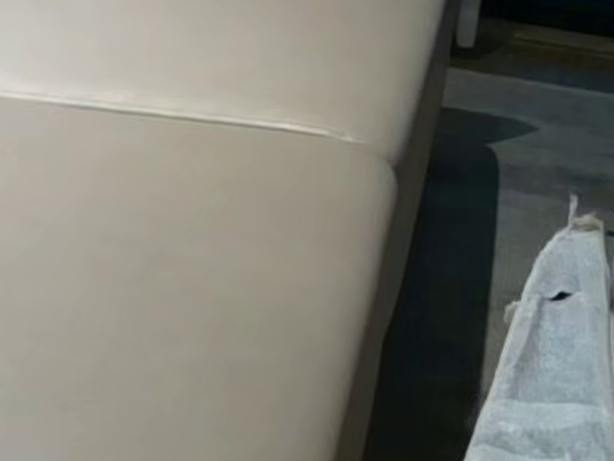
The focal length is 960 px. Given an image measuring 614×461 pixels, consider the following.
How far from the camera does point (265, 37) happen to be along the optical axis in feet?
3.175

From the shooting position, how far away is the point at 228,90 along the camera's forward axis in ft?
2.861

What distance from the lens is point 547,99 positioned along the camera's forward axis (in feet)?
6.367

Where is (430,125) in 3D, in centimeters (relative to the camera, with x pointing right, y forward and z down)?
(13.5, 105.5, -11.3)

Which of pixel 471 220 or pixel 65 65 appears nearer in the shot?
pixel 65 65

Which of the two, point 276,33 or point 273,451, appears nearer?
point 273,451

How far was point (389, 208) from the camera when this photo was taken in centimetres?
74.1

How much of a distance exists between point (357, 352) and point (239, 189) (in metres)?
0.188

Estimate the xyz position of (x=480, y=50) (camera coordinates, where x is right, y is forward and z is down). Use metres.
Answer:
(0.385, 2.133, -0.397)

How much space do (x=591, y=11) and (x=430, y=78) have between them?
142.1 cm

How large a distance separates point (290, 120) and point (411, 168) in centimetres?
13.9

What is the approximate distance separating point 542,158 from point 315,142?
1009 mm

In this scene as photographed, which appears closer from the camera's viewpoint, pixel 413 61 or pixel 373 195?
pixel 373 195

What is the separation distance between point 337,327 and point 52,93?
1.262ft

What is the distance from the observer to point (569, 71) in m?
2.064

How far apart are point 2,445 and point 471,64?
171.6 centimetres

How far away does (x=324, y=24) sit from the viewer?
100.6 centimetres

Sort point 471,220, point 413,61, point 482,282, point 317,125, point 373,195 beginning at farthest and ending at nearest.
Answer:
point 471,220
point 482,282
point 413,61
point 317,125
point 373,195

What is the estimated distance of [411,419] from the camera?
112.4 cm

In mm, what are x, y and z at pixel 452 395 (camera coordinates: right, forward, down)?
(177, 1160, 203)

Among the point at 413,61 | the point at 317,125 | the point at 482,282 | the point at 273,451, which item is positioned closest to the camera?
the point at 273,451

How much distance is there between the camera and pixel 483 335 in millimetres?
1261

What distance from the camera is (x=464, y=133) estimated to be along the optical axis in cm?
178.1
